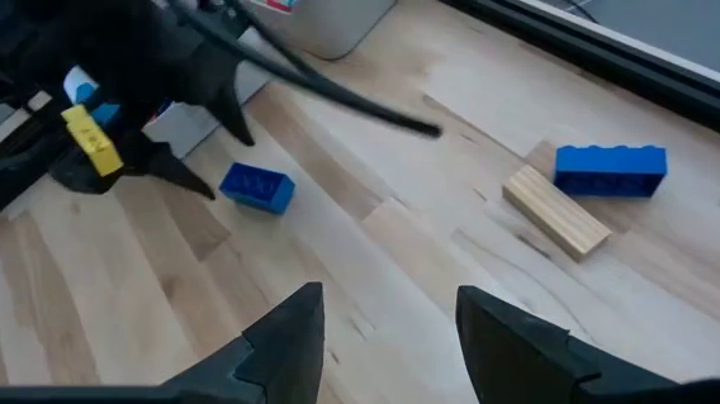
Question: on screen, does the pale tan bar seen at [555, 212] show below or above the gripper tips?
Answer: above

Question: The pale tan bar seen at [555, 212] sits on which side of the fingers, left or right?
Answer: right

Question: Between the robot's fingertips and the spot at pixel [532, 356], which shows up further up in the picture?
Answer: the robot's fingertips

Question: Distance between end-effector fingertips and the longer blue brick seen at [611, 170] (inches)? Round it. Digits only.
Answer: 9

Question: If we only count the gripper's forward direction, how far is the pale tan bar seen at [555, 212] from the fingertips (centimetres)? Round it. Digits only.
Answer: 17

